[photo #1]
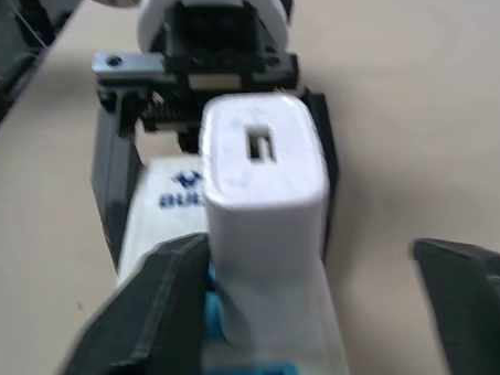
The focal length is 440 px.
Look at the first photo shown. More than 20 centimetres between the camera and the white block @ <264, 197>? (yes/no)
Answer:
no
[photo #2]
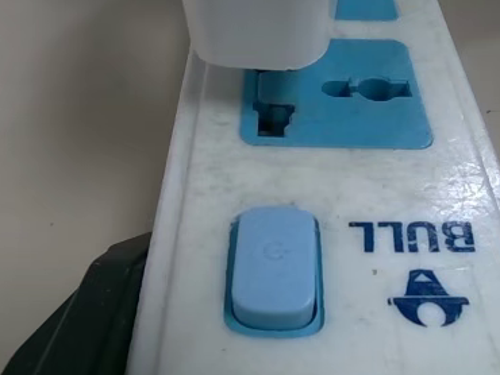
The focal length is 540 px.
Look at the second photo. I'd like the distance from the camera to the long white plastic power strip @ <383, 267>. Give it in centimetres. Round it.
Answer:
7 centimetres
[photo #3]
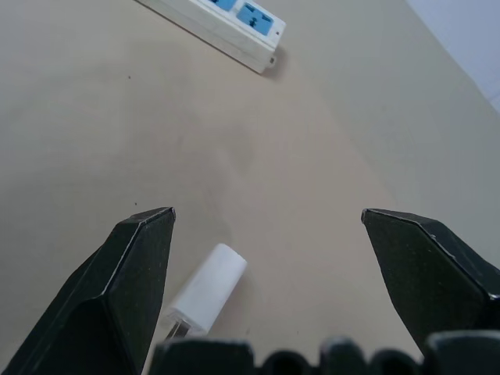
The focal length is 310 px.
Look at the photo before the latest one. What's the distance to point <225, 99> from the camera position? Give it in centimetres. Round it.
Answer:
10 centimetres
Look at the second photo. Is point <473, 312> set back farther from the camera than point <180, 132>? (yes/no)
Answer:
no
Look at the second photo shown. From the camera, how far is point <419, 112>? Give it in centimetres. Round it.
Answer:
10 centimetres
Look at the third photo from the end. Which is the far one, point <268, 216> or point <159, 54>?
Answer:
point <159, 54>
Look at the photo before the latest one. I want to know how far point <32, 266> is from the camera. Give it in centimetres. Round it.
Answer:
11 centimetres
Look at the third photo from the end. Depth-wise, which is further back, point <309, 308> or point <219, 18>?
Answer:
point <219, 18>
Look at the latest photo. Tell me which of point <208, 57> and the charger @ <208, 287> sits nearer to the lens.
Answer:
the charger @ <208, 287>
